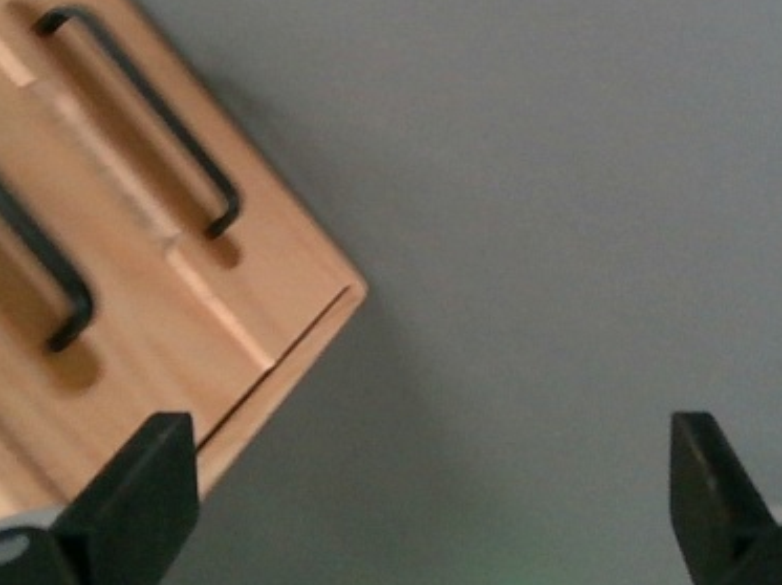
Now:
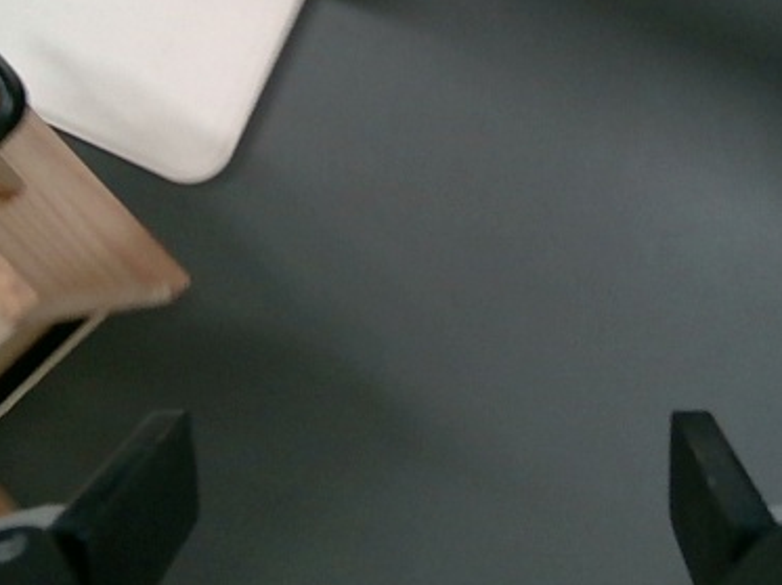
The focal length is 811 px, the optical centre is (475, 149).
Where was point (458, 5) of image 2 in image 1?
out of view
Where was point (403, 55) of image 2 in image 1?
out of view
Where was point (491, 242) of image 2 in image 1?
out of view
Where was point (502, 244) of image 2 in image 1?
out of view
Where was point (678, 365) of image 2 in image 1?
out of view
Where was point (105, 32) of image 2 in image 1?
out of view
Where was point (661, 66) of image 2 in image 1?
out of view
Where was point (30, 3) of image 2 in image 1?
out of view
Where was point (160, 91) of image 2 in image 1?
out of view
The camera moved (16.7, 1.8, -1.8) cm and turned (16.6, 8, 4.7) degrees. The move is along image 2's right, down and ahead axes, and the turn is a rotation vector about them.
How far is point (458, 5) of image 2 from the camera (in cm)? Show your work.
Same point in image 1: out of view, so can't triangulate
Depth by eye ≈ 59.5 cm
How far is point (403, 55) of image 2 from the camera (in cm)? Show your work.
Same point in image 1: out of view, so can't triangulate
Depth by eye ≈ 59.3 cm
